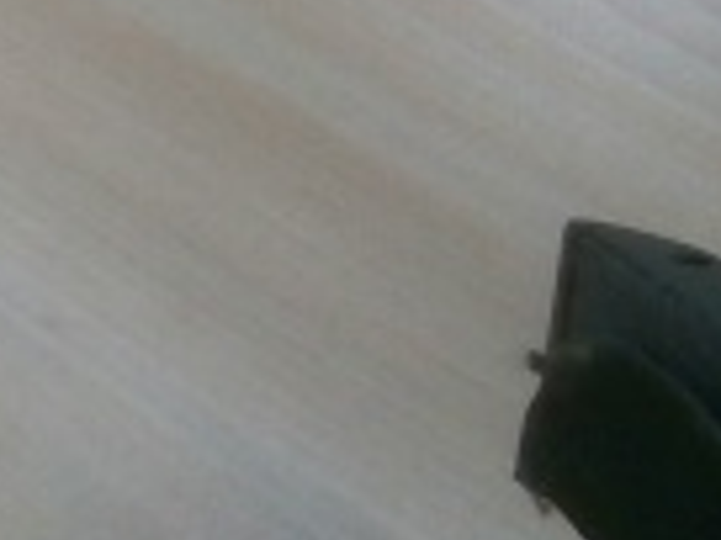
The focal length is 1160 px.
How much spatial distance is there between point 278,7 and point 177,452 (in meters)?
0.075

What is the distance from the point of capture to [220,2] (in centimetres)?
17.9

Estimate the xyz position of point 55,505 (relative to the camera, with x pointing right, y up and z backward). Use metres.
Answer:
(-0.036, -0.028, -0.135)

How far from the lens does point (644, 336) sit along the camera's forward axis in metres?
0.090

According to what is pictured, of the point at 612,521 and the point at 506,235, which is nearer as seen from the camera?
the point at 612,521

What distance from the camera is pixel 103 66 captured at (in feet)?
0.552

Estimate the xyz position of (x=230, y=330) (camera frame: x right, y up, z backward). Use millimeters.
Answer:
(-17, -8, -151)

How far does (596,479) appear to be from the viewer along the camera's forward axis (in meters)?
0.095

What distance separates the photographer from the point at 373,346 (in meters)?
0.155

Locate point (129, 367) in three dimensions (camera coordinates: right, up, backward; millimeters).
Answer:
(-29, -13, -146)

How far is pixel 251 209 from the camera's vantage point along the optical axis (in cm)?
16.1

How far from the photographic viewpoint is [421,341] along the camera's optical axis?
0.156 metres

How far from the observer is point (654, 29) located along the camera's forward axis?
0.628ft

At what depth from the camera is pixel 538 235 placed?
0.168 metres

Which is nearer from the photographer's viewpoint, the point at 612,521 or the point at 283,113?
the point at 612,521

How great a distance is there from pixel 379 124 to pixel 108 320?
51mm

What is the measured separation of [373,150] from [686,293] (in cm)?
8.8

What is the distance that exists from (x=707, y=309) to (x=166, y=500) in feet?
0.246
